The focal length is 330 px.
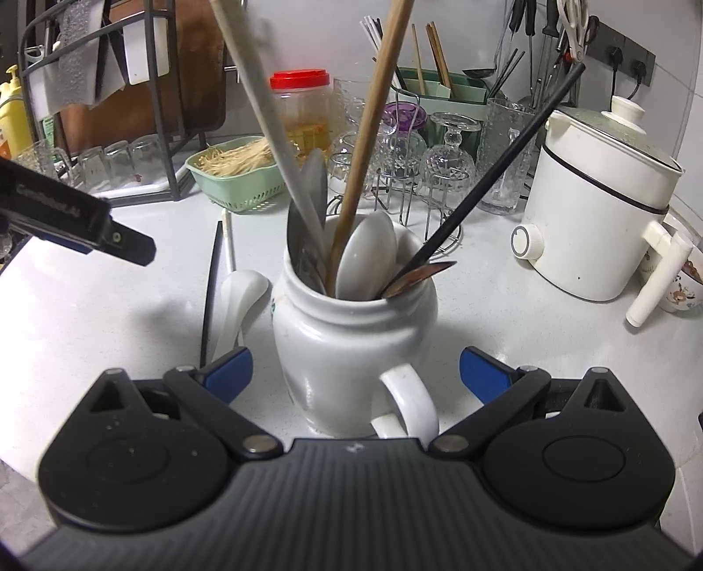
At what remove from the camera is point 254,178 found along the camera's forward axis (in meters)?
0.371

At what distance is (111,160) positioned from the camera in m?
0.417

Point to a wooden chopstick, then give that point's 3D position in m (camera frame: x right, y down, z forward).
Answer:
[369, 132], at (0.005, -0.054, 0.116)

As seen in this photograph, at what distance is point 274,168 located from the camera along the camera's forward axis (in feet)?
1.239

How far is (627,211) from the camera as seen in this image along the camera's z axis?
0.719ft

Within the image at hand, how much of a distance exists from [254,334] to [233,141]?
1.113 ft

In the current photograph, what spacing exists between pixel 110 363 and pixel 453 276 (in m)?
0.345

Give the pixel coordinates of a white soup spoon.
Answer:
[365, 255]

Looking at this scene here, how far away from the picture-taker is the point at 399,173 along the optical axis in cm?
38.7

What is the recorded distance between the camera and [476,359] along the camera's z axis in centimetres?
11.3

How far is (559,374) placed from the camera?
0.233m

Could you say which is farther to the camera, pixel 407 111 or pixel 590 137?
pixel 407 111

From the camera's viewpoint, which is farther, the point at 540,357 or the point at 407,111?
the point at 407,111

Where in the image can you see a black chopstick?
(497, 171)

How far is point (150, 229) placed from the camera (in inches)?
14.85

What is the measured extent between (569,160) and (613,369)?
20.7 centimetres

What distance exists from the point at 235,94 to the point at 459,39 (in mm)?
398

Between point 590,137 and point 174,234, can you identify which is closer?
point 590,137

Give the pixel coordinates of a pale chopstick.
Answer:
(264,110)

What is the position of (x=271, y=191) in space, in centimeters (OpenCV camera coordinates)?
(-11.4, -11.0, 41.8)

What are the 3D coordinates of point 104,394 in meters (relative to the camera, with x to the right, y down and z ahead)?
(-0.065, 0.031, 0.061)
